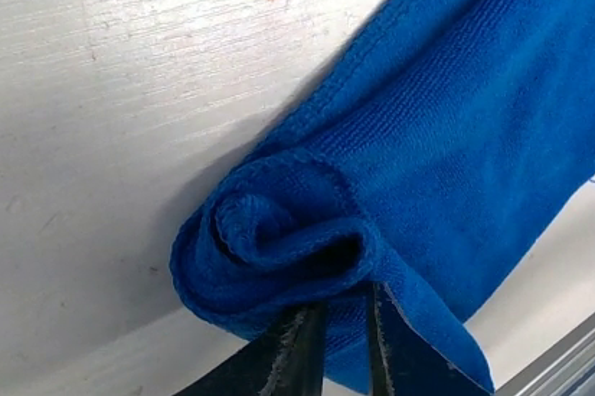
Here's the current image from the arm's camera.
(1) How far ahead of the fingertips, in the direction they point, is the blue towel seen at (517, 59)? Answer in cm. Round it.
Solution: Looks like 6 centimetres.
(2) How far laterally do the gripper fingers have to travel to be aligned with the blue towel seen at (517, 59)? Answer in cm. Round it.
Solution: Maybe 5 centimetres right.
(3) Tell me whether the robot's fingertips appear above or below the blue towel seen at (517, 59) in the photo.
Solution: The robot's fingertips appear below the blue towel seen at (517, 59) in the photo.
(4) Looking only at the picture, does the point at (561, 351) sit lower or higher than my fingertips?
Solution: In the picture, the point at (561, 351) appears lower than the fingertips.
